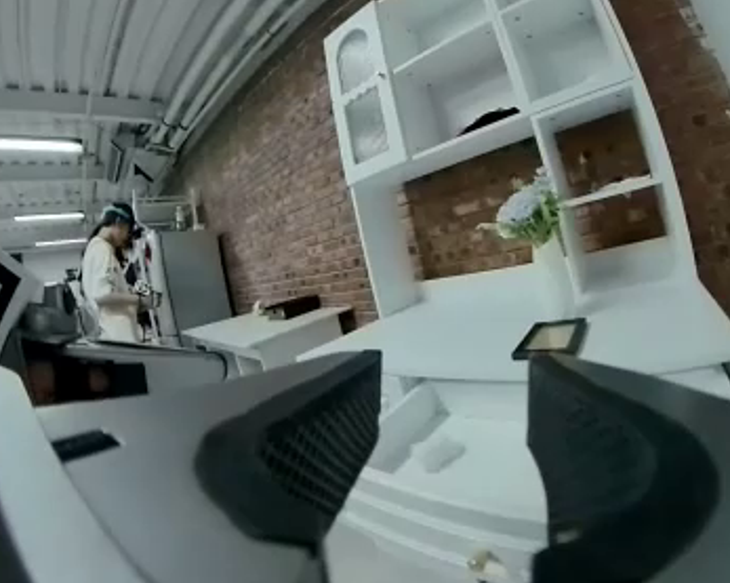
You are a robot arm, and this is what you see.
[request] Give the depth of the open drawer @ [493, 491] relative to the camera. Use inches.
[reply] 16.6 inches
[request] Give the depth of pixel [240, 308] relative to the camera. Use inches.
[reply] 113.7 inches
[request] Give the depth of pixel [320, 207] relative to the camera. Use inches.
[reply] 70.0 inches
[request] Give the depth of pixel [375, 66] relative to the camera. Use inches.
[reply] 35.7 inches
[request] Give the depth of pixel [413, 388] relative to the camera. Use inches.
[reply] 27.4 inches
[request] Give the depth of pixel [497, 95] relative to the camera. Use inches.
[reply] 34.4 inches
